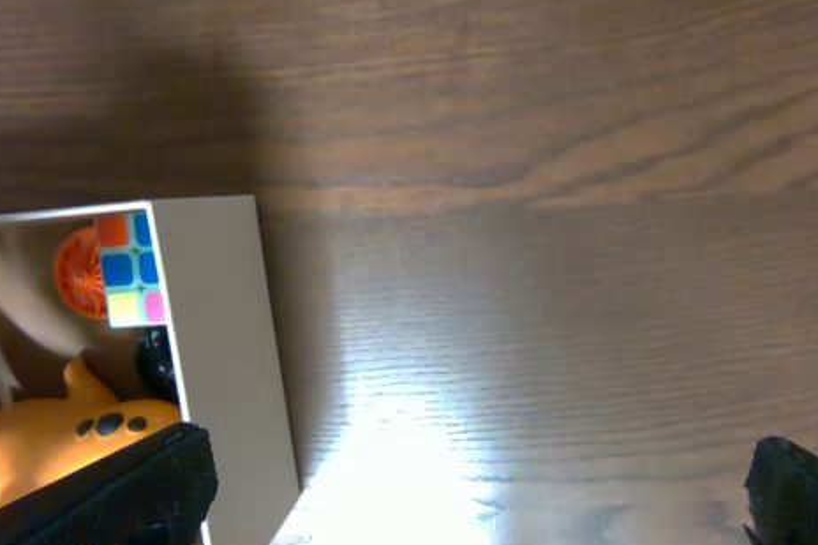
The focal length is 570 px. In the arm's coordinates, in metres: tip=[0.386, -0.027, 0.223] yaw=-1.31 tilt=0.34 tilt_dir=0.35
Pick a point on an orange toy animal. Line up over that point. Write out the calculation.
Orange toy animal: pixel (0, 452)
Going straight down, the gripper lands at: (491, 289)
Offset right in the picture ≈ -0.250 m
Offset up in the picture ≈ -0.079 m
Picture right, in the arm's axes = (cos(yaw), sin(yaw)) = (cos(-1.31), sin(-1.31)) = (0.258, -0.966)
Picture up, in the arm's axes = (-sin(yaw), cos(yaw)) = (0.966, 0.258)
Move = offset right · picture right + offset up · picture up = -0.250 · (0.258, -0.966) + (-0.079) · (0.966, 0.258) = (-0.141, 0.221) m
Goal = tip + move = (0.386, -0.027) + (-0.141, 0.221) = (0.245, 0.194) m
Length of the move = √((-0.141)² + 0.221²) = 0.262 m
Lined up before the move (within 0.02 m)? 0.262 ≥ 0.02, so no
